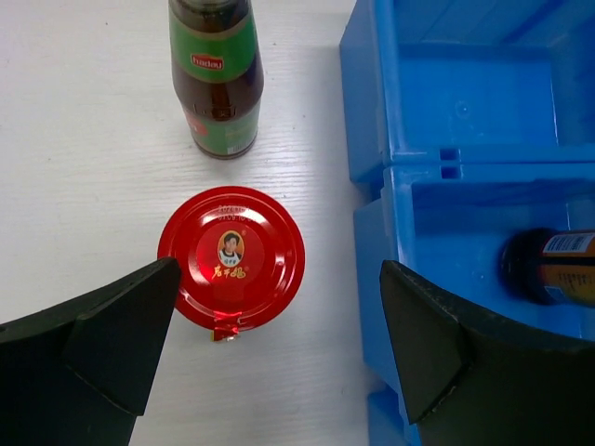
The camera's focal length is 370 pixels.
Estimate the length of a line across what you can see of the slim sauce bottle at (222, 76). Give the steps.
True size ~ 4.8 cm
Endpoints: (173, 80), (263, 74)
Size in the image = sqrt((263 - 173)**2 + (80 - 74)**2) = 90 px
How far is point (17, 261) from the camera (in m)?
0.273
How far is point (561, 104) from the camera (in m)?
0.338
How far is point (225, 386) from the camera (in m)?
0.286
